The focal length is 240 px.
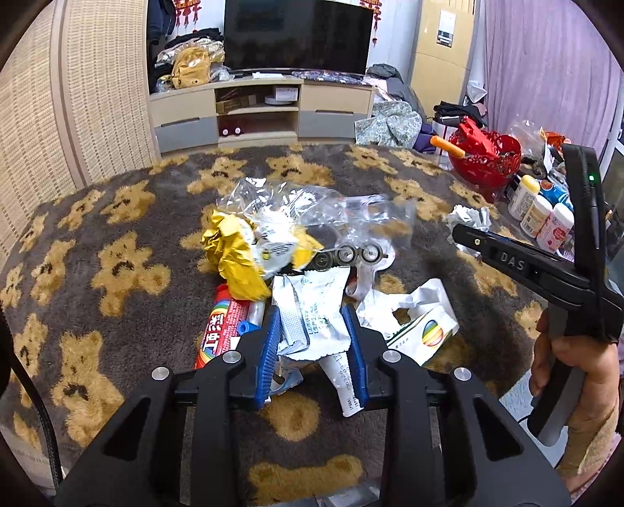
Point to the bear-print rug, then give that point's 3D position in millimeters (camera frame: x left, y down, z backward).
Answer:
[117,242], at (264, -12, -245)

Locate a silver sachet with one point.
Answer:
(316, 308)

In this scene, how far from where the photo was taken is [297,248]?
7.15 inches

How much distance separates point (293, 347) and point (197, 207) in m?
0.267

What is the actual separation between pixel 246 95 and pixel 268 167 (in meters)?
1.255

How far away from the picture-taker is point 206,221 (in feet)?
0.936

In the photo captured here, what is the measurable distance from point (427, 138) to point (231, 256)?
62.70 inches

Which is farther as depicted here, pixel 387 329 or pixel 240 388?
pixel 387 329

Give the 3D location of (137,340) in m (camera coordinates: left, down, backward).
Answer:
(0.161, 0.082, -0.165)

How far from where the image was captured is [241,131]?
138.0cm

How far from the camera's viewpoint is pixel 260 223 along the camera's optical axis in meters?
0.179

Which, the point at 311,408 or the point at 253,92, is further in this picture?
the point at 253,92

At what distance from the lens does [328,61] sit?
1.374 metres

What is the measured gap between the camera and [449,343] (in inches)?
7.56

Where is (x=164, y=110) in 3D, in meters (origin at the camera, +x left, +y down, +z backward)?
(0.877, -0.833, -1.037)

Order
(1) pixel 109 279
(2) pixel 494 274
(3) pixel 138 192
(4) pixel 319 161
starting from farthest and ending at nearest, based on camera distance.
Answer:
(4) pixel 319 161 → (3) pixel 138 192 → (2) pixel 494 274 → (1) pixel 109 279

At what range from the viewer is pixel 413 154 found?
0.528 metres

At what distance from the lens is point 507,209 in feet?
1.381

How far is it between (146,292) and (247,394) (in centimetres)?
20.6
